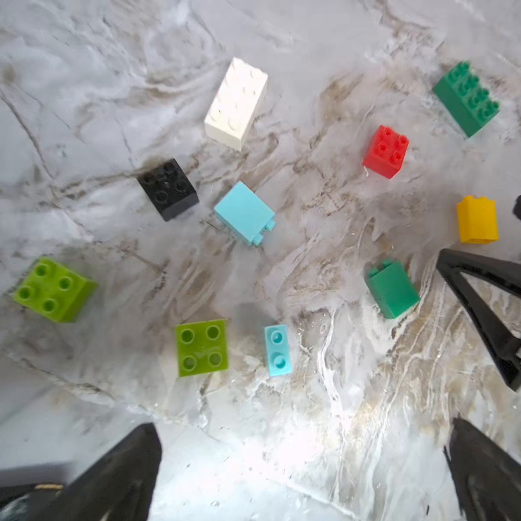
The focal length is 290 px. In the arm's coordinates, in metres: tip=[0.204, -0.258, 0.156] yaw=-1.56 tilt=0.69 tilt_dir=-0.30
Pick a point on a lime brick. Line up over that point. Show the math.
Lime brick: at (203, 347)
Going straight down, the gripper lands at: (258, 372)
Offset right in the picture ~ -0.040 m
Offset up in the picture ~ 0.020 m
Picture right, in the arm's axes = (cos(yaw), sin(yaw)) = (cos(-1.56), sin(-1.56)) = (0.011, -1.000)
Picture up, in the arm's axes = (-sin(yaw), cos(yaw)) = (1.000, 0.011)
Move = offset right * picture right + offset up * picture up = -0.040 * (0.011, -1.000) + 0.020 * (1.000, 0.011) = (0.020, 0.040) m
Goal = tip + move = (0.204, -0.258) + (0.020, 0.040) = (0.224, -0.218) m
Distance to move = sqrt(0.020**2 + 0.040**2) = 0.045 m
Lined up before the move (within 0.02 m)? 0.045 >= 0.02, so no
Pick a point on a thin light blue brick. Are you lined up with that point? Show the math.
Thin light blue brick: at (278, 349)
Going straight down, the gripper lands at: (258, 372)
Offset right in the picture ~ 0.010 m
Offset up in the picture ~ 0.019 m
Picture right, in the arm's axes = (cos(yaw), sin(yaw)) = (cos(-1.56), sin(-1.56)) = (0.011, -1.000)
Picture up, in the arm's axes = (-sin(yaw), cos(yaw)) = (1.000, 0.011)
Move = offset right * picture right + offset up * picture up = 0.010 * (0.011, -1.000) + 0.019 * (1.000, 0.011) = (0.019, -0.010) m
Goal = tip + move = (0.204, -0.258) + (0.019, -0.010) = (0.223, -0.268) m
Distance to move = sqrt(0.019**2 + (-0.010)**2) = 0.021 m
Lined up (within 0.02 m)? 0.021 >= 0.02, so no
